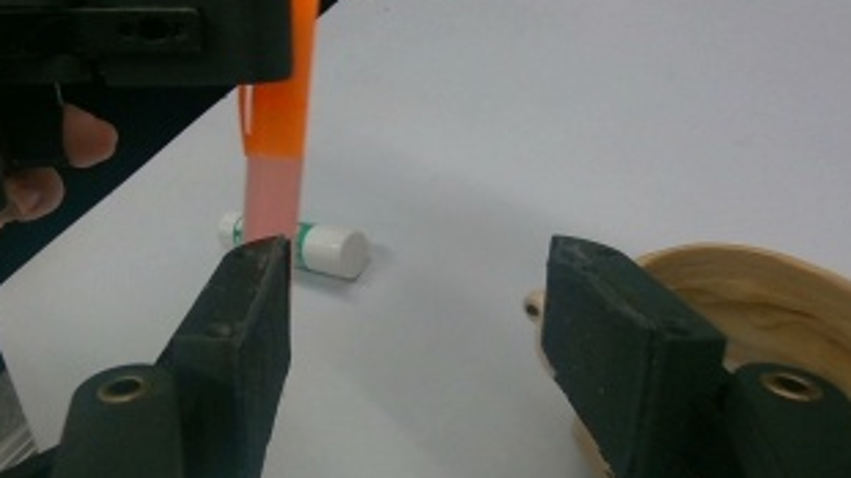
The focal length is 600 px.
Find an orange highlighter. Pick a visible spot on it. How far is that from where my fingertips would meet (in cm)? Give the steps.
Where the fingertips would meet: pixel (411, 280), depth ≈ 11.2 cm
Orange highlighter: pixel (273, 103), depth ≈ 13.5 cm
Forward = object depth - fingertip depth = 13.5 - 11.2 = 2.3 cm
Right of the fingertips ≈ -2.9 cm
Down from the fingertips ≈ -3.9 cm
Total distance = √(forward² + right² + down²) = √(2.3² + (-2.9)² + (-3.9)²) = 5.4 cm
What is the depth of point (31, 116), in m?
0.159
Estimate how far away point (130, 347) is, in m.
0.358
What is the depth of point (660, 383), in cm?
7.1
